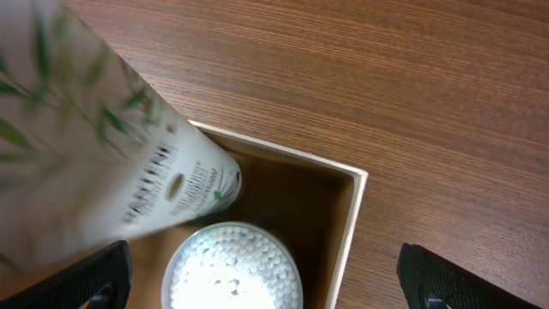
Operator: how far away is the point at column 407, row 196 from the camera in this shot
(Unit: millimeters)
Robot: 232mm.
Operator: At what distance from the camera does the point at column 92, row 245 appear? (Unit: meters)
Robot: Looks like 0.088m.
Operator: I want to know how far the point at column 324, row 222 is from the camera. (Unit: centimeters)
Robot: It's roughly 23.5cm from the lens.
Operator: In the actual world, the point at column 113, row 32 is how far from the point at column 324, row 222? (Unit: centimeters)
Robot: Around 27.7cm, point to point.
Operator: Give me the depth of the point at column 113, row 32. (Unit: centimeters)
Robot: Around 28.0cm.
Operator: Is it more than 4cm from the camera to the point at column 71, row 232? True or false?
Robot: true
